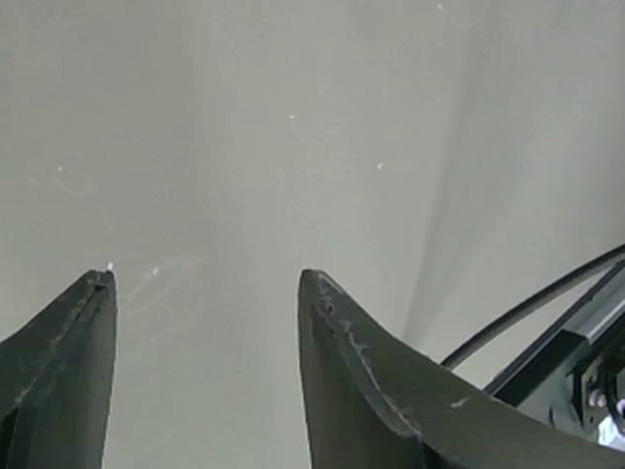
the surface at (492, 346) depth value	0.51 m
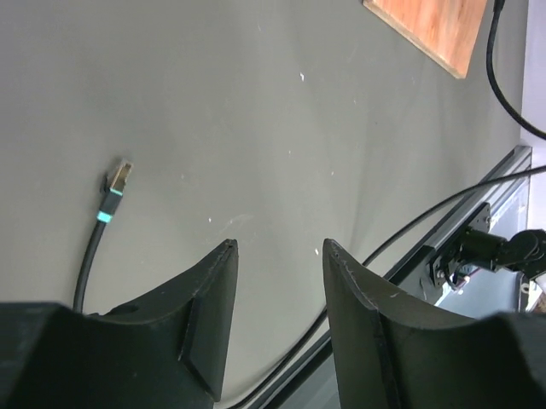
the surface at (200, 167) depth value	0.27 m
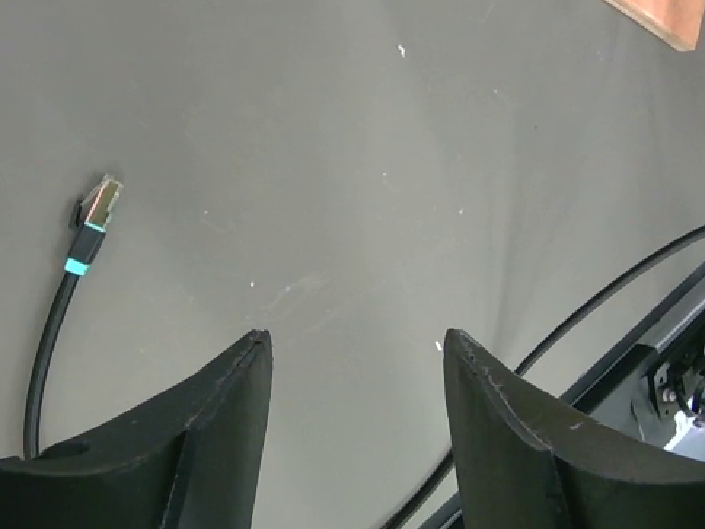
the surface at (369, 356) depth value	0.35 m
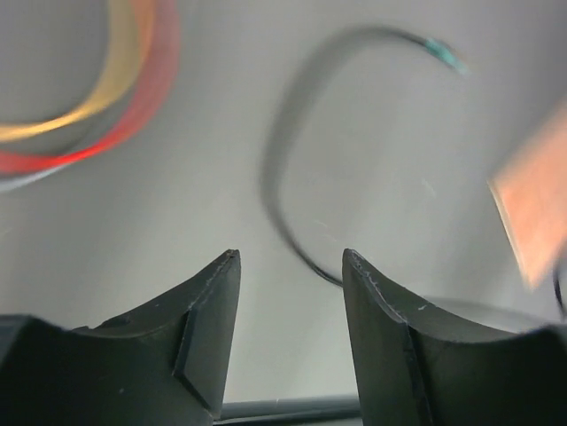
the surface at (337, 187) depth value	0.37 m
